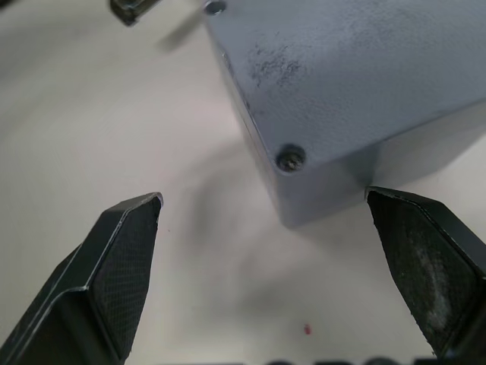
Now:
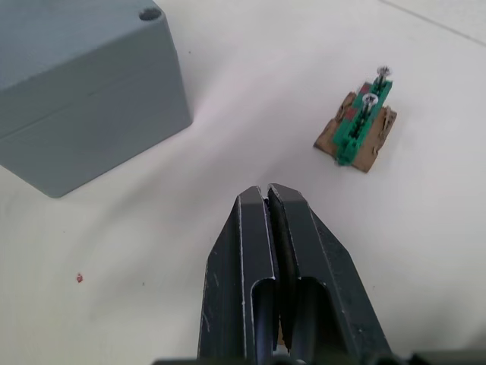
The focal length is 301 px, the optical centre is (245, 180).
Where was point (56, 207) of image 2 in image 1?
[294, 241]
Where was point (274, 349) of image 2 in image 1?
on the gripper
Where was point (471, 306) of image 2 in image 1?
out of view
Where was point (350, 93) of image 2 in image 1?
out of view
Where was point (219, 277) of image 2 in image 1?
on the gripper
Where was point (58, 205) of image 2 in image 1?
[296, 239]
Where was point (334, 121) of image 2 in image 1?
out of view
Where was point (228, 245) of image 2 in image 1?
on the gripper
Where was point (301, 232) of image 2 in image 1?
on the gripper
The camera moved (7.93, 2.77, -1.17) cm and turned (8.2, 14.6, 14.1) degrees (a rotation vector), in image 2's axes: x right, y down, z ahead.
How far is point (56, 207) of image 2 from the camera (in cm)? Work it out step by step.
Match in image 1: (294, 241)
Lens distortion: small
With the camera's turn undone = (294, 241) rotated by (-8.2, -14.6, -14.1) degrees = (237, 281)
Disparity in x = 237 - 56 = 181 px
Pixels from centre = 237 - 245 = -8 px
Depth = (focal length * move right - pixels from centre * move ahead) / disparity = (301 * 7.93 - (-8) * (-1.17)) / 181 = (2386.93 - 9.36) / 181 = 2377.57 / 181 = 13.1 cm
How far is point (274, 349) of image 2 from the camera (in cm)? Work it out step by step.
Match in image 1: it moves with the camera, so can't triangulate
Depth: about 6.2 cm
